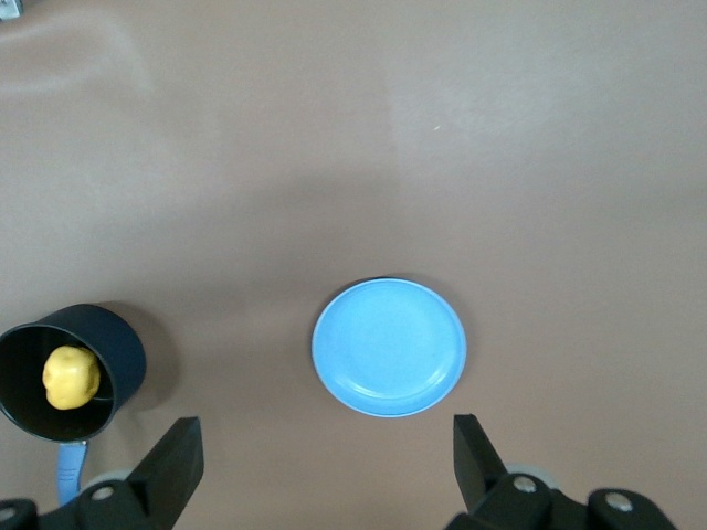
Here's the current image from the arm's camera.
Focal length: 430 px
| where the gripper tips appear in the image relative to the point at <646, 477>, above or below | above |
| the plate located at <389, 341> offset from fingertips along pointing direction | 15.8 in |
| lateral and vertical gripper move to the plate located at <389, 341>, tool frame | 2.3 in to the right, then 3.5 in down |
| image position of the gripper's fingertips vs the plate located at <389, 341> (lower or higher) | lower |
